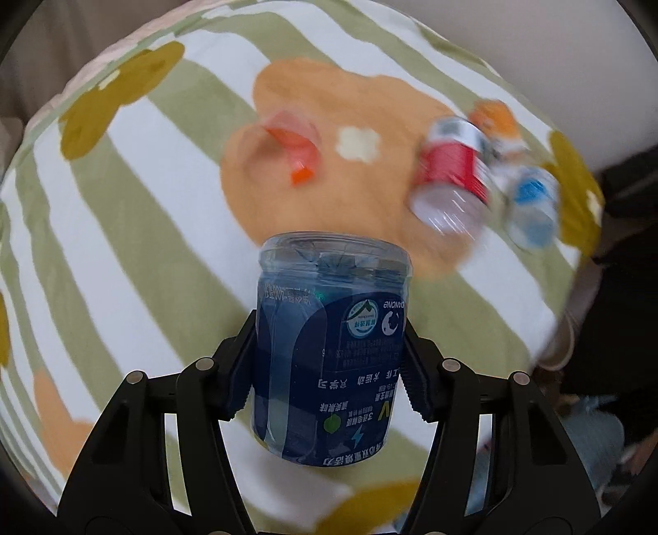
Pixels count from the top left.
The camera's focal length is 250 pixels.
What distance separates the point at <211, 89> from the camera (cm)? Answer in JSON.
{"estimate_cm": 21.7}

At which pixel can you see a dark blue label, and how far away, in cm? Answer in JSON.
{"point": [329, 350], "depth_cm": 7.2}

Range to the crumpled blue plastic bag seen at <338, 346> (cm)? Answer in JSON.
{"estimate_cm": null}

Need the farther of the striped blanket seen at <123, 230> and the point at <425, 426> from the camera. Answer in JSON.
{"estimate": "striped blanket seen at <123, 230>"}

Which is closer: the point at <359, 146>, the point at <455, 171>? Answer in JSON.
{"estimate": "point at <455, 171>"}

